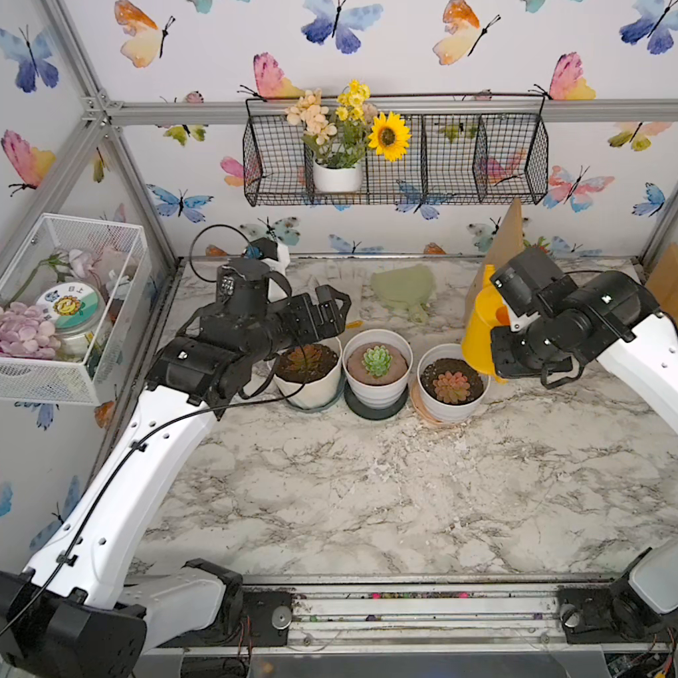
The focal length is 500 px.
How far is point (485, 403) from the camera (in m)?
0.988
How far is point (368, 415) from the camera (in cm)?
95.6
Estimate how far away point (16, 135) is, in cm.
78.0
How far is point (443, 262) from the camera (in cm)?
125.1
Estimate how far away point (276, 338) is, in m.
0.606
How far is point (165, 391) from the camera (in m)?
0.478
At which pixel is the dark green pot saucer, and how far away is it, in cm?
(371, 413), 95.6 cm
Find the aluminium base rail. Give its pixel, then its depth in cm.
(322, 620), 76.3 cm
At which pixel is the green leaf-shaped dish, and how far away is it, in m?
(411, 288), 1.189 m
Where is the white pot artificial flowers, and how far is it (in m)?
(341, 134), 0.876 m
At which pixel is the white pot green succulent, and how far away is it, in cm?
(378, 362), 91.7 cm
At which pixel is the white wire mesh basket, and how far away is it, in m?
(50, 332), 0.629 m
